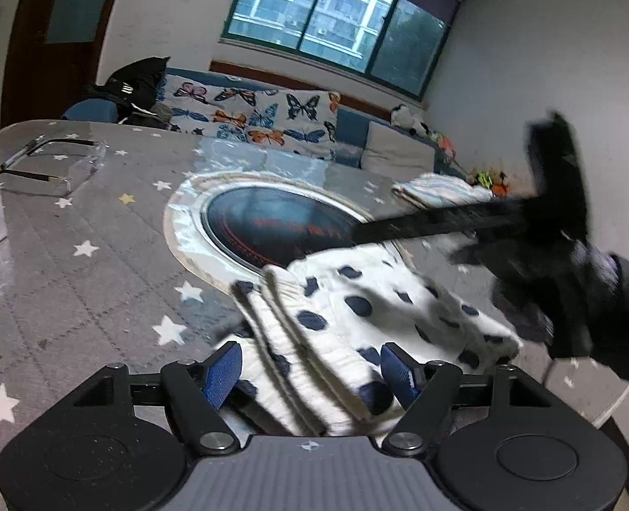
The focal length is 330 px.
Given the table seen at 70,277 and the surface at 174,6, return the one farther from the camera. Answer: The surface at 174,6.
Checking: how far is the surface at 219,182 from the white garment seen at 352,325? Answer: 31.7 cm.
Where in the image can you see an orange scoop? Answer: Can't see any orange scoop.
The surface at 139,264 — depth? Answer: 24.1 cm.
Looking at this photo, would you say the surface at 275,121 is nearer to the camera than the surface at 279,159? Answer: No.
